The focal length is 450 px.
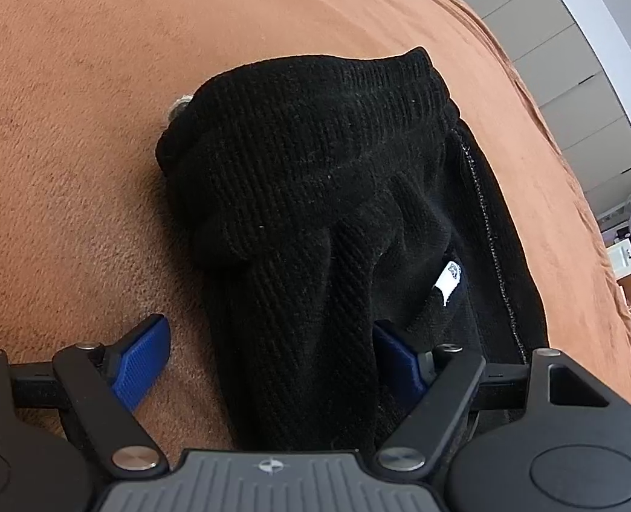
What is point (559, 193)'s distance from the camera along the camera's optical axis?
38.89 inches

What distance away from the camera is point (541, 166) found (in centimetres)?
90.4

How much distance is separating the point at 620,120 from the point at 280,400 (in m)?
4.277

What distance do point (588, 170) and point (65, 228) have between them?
4.325 metres

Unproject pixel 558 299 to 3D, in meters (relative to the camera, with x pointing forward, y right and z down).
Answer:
(0.593, 0.354, 0.067)

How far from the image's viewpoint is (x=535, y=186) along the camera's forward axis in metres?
0.751

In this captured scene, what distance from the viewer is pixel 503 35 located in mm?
3241

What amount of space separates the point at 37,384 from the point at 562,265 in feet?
2.577

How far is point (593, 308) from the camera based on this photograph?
851 mm

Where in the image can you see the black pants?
(327, 203)

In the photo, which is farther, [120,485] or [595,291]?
[595,291]

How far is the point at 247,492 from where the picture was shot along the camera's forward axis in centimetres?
6.1

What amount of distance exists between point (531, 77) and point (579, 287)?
3.285 m

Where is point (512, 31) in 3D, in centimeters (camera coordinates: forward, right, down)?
(319.6, 168.8, -182.0)

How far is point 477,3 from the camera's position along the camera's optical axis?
317.9 centimetres

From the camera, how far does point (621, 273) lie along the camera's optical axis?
2.475 meters
